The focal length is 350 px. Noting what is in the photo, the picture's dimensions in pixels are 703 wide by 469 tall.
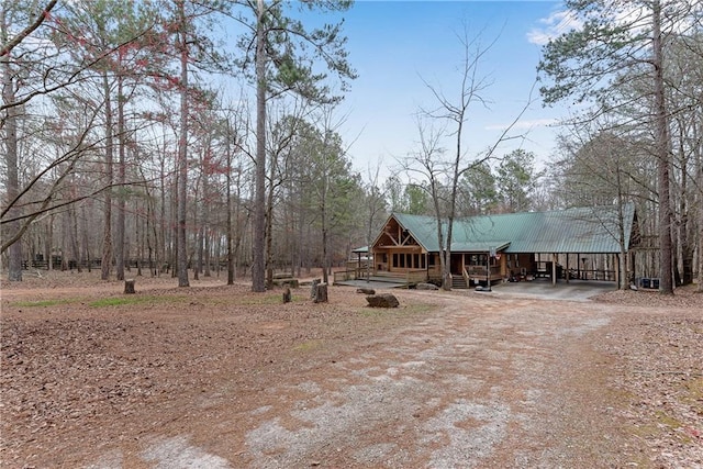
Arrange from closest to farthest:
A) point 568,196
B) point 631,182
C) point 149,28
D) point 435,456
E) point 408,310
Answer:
point 435,456 < point 149,28 < point 408,310 < point 631,182 < point 568,196

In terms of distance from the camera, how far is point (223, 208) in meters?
24.0

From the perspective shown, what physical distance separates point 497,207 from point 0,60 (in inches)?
1523

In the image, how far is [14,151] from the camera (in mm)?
7281

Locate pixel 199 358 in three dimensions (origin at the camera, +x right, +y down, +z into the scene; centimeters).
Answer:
(-237, 193, 548)

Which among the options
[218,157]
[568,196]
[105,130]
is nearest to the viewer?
[105,130]

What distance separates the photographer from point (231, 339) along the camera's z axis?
6.60m

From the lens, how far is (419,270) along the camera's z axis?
76.0 feet

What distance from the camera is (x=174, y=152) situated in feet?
27.6

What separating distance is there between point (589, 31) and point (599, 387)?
7969mm

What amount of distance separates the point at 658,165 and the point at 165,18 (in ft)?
55.0

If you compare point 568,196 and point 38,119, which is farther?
point 568,196

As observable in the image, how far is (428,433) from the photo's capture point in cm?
326

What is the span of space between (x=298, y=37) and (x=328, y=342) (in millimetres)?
10723

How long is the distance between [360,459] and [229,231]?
16.6 metres

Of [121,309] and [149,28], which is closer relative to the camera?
[149,28]

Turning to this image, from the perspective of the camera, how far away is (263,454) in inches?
116

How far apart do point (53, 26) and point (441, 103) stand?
54.2 ft

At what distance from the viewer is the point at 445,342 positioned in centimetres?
673

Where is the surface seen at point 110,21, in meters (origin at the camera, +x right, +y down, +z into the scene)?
(-3.17, -2.80, 4.63)

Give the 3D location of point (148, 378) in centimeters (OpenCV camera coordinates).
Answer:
(-267, 190, 464)

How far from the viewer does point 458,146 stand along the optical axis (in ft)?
59.8

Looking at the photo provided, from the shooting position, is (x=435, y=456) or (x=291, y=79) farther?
(x=291, y=79)
